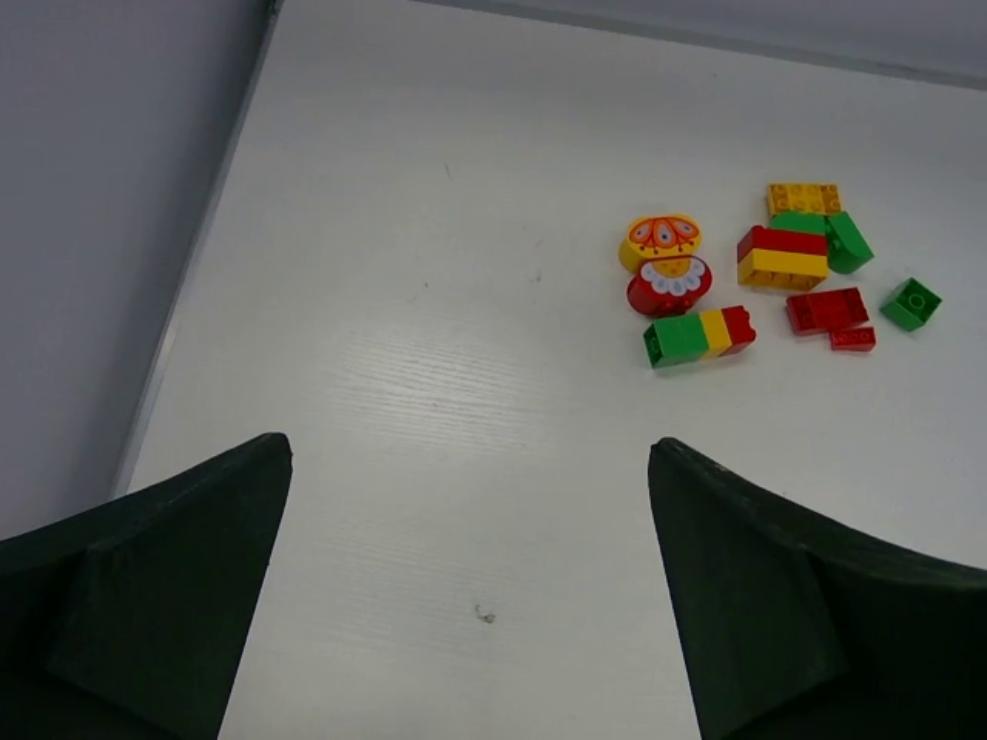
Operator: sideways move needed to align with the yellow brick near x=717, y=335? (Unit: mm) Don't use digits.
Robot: Right by one hundred eighty-six millimetres
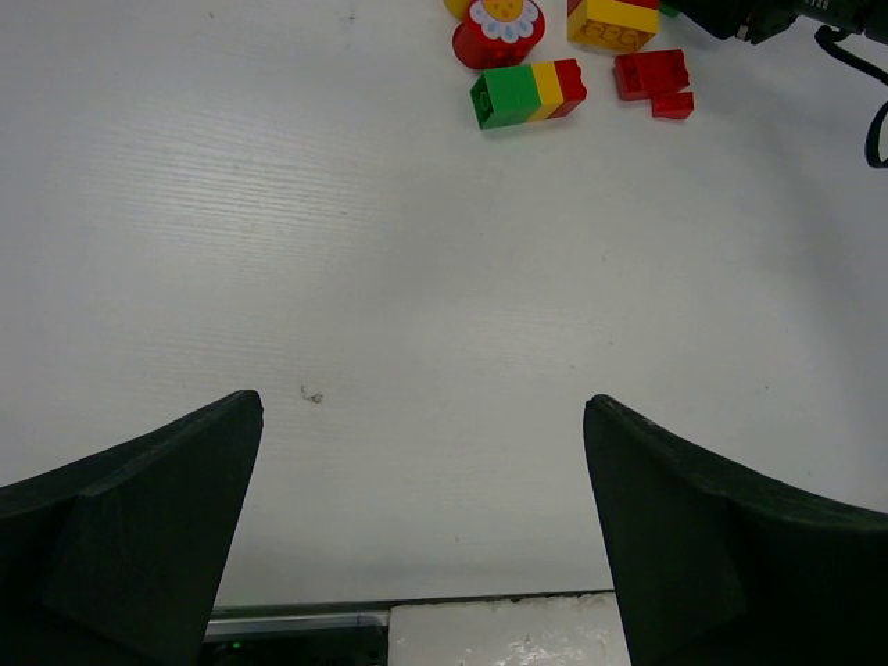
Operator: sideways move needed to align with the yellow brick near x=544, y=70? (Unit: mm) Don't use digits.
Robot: Right by eighty-two millimetres
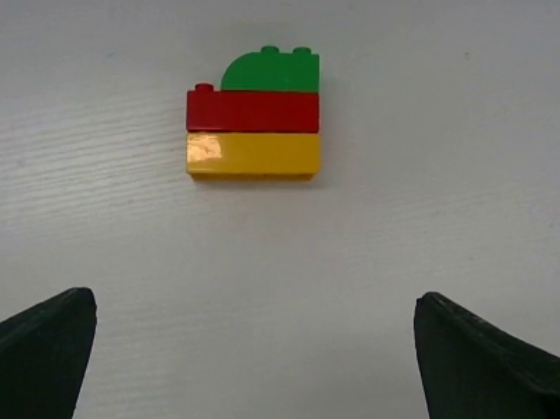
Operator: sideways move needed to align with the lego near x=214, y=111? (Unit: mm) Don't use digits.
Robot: Left by twenty-two millimetres
